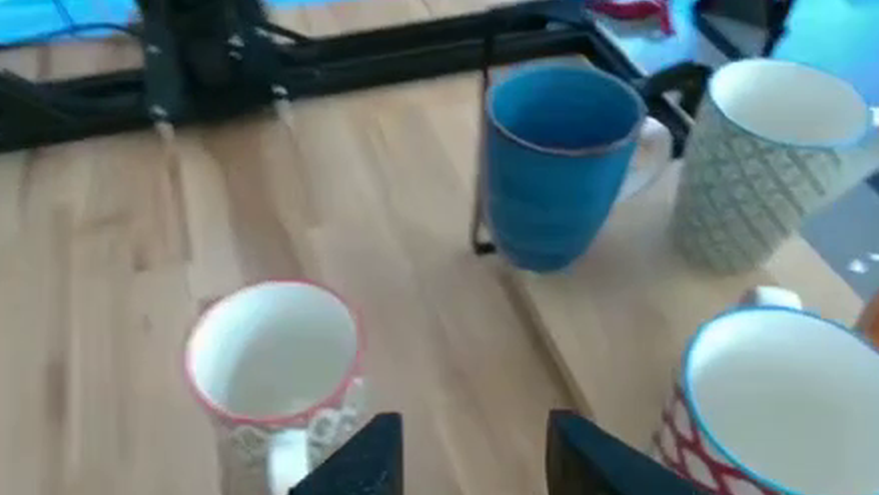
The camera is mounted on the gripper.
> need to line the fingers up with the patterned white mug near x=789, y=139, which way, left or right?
That's right.
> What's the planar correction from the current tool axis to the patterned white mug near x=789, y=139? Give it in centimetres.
To center the patterned white mug near x=789, y=139 on the tool axis, the gripper moves 20 centimetres right and 3 centimetres up.
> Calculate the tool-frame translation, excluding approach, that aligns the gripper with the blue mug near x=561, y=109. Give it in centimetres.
The in-plane displacement from the gripper axis to the blue mug near x=561, y=109 amounts to 7 centimetres right and 4 centimetres up.
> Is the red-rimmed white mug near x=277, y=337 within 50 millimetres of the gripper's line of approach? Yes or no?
no
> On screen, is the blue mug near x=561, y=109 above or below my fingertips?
In the 2D image, the blue mug near x=561, y=109 is above the fingertips.
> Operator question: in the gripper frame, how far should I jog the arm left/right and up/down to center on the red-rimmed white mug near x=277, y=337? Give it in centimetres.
The in-plane displacement from the gripper axis to the red-rimmed white mug near x=277, y=337 amounts to 8 centimetres left and 7 centimetres down.
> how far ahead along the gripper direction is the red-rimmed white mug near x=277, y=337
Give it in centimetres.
About 22 centimetres, forward only.
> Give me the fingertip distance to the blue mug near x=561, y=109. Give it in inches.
The fingertips are 13 inches from the blue mug near x=561, y=109.
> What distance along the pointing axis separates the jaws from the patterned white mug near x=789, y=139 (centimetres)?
About 29 centimetres along the axis.
